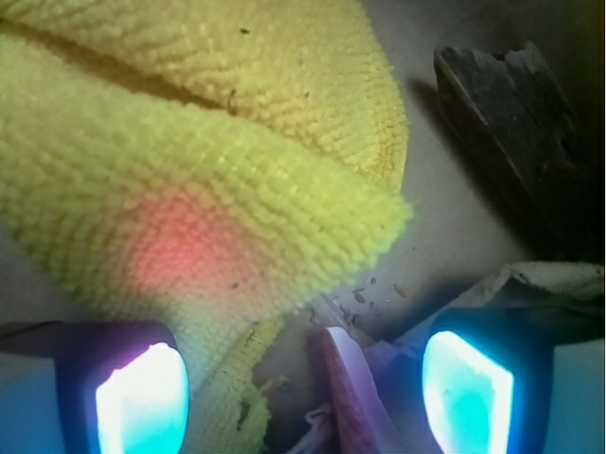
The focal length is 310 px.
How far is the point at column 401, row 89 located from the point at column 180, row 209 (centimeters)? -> approximately 6.5 cm
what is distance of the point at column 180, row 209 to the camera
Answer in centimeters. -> approximately 3.9 cm
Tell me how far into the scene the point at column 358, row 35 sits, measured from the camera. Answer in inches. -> approximately 2.5 in
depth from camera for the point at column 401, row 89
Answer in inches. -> approximately 3.0 in
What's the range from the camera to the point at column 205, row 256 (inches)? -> approximately 1.7 in
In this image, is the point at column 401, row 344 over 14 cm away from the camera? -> no
